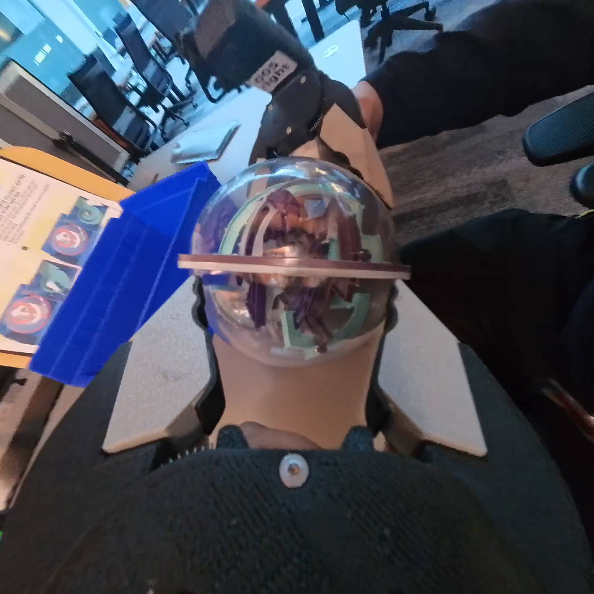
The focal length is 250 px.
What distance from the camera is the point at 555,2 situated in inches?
8.75

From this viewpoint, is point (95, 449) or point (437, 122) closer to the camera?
point (95, 449)

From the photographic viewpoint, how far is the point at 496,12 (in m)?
0.237

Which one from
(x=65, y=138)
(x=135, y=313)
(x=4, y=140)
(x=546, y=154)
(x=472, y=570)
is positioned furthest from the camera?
(x=65, y=138)

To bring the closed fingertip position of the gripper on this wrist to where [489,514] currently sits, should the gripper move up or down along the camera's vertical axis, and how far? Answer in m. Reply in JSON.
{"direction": "down", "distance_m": 0.056}

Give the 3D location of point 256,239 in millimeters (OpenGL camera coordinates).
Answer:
(-21, 31, -133)

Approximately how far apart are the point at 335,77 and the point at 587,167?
1017 mm

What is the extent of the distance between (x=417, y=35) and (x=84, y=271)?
2453 millimetres

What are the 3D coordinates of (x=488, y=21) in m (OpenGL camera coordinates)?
(0.184, 0.264, -0.239)

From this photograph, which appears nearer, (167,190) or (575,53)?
(575,53)

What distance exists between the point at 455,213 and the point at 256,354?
46.99 inches

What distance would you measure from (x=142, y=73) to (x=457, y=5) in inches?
122.56

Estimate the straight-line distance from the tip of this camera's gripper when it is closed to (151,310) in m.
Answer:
0.174

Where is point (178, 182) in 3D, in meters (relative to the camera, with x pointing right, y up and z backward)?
(-0.173, 0.166, -0.363)

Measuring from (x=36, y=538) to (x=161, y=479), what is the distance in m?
0.022

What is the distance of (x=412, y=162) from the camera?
1.253m

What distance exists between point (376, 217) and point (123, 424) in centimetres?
14.4

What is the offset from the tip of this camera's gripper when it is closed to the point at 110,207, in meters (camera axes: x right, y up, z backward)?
(-0.341, 0.149, -0.303)

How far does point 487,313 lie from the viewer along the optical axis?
0.350 metres

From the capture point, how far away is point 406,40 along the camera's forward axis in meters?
1.726

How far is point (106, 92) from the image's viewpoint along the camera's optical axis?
218.0cm

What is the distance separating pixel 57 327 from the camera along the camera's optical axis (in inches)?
13.38

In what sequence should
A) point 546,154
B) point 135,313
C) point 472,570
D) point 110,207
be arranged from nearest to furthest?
point 472,570
point 546,154
point 135,313
point 110,207

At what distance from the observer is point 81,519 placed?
46 millimetres

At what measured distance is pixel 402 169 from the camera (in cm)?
126.9

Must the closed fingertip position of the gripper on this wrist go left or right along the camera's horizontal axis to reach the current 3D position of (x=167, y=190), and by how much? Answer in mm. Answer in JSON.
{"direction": "left", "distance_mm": 197}
